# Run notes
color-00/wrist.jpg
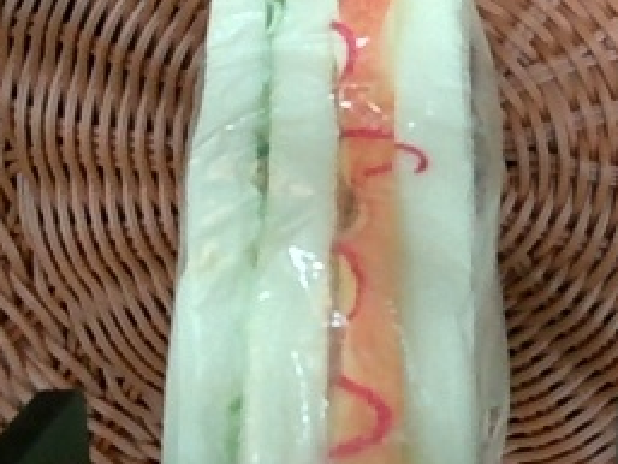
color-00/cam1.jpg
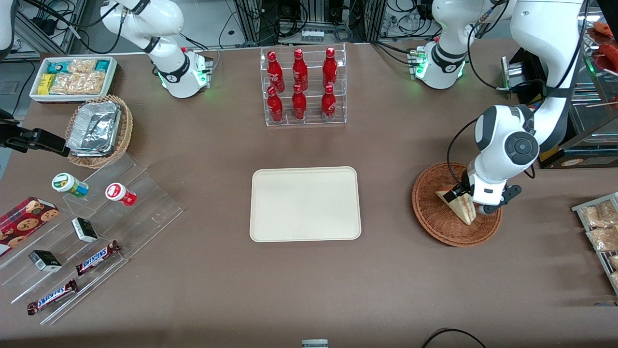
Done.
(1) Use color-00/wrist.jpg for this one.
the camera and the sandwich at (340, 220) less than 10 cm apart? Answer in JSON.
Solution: {"answer": false}
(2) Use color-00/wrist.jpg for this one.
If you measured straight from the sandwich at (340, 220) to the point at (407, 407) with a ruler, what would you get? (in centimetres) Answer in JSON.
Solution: {"answer_cm": 3.2}
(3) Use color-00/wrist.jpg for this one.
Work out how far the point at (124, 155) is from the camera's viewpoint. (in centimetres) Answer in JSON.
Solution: {"answer_cm": 25.6}
